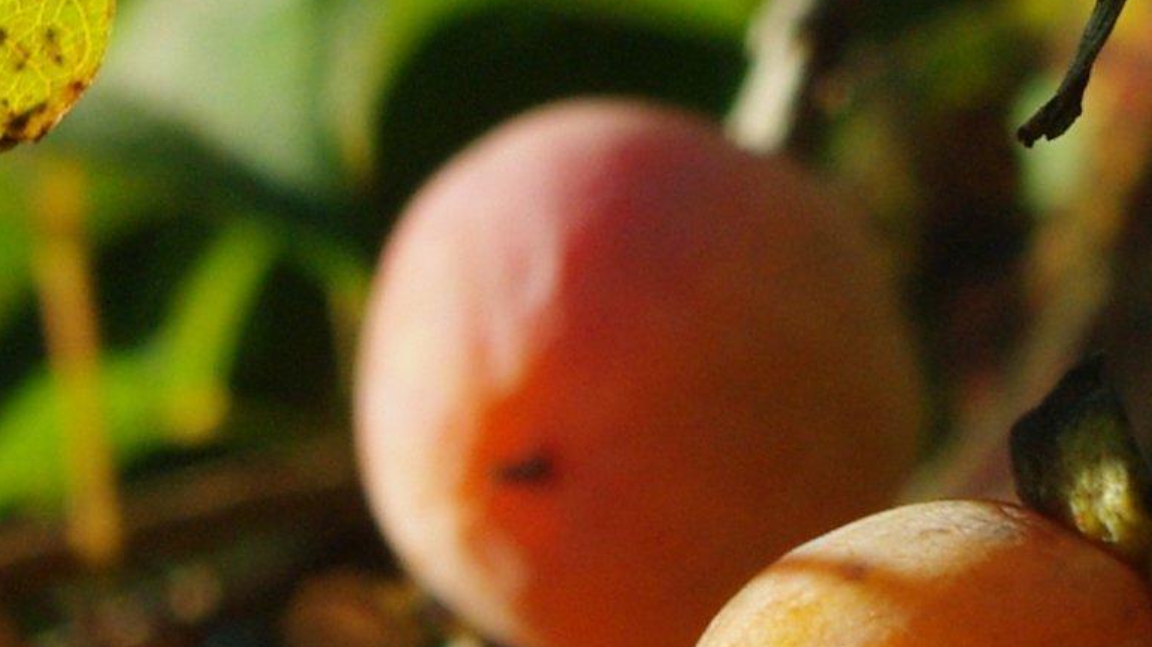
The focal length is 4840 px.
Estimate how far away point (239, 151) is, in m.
0.39
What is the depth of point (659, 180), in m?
0.32
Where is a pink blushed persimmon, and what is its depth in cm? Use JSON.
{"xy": [623, 380], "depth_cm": 31.5}
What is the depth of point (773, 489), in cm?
31.7
